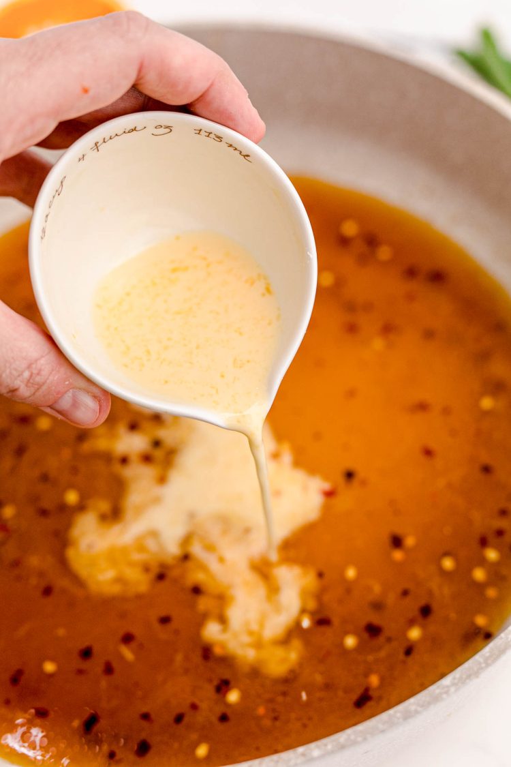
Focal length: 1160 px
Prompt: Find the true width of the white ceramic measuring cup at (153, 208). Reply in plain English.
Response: The breadth of the white ceramic measuring cup at (153, 208) is about 7.3 centimetres.

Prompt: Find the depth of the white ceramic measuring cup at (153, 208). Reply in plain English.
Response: Looking through the camera, the white ceramic measuring cup at (153, 208) is about 32.1 centimetres away.

